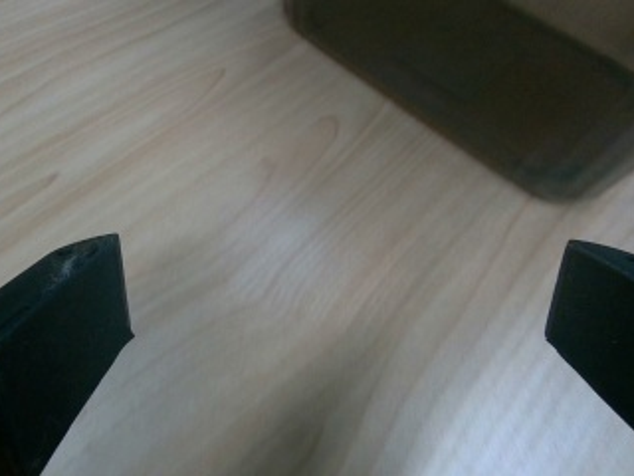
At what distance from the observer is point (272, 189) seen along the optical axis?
190mm

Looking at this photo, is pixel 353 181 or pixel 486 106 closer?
pixel 353 181

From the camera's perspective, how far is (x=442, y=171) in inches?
8.00

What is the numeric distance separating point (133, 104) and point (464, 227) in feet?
0.549

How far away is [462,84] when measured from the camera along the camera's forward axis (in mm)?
234

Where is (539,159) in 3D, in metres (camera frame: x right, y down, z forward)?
(0.107, -0.038, 0.212)

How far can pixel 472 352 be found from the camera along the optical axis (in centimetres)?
16.2

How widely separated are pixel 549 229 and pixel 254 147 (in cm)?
13.7

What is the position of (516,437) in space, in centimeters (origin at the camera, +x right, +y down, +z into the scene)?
(6.7, 6.8, 14.8)

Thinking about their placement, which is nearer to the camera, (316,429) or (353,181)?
(316,429)

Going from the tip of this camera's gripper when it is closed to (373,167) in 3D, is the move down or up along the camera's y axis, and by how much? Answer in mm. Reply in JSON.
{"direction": "up", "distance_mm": 40}

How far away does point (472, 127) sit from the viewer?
21.8cm

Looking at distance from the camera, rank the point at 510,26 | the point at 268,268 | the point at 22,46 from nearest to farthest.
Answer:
the point at 268,268
the point at 22,46
the point at 510,26

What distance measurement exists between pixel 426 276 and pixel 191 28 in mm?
188

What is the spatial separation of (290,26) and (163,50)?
73 mm

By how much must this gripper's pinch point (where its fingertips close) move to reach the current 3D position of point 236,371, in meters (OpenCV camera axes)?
(-0.033, 0.039, 0.036)

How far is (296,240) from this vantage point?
178mm

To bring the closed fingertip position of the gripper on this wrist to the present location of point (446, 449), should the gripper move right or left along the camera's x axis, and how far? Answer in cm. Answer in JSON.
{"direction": "right", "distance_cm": 3.9}

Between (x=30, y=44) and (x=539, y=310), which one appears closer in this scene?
(x=539, y=310)

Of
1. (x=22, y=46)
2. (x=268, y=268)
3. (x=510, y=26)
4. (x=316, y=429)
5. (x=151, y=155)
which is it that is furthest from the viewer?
(x=510, y=26)

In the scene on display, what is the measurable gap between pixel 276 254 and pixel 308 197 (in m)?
0.032

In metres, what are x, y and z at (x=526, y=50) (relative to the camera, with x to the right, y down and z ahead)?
(0.120, -0.108, 0.253)

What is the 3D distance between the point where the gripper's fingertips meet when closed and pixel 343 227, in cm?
7.1

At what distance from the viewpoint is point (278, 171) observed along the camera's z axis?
0.195 metres

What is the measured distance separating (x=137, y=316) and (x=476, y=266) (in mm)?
135

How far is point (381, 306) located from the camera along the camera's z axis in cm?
16.7

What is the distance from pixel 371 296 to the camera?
0.554 feet
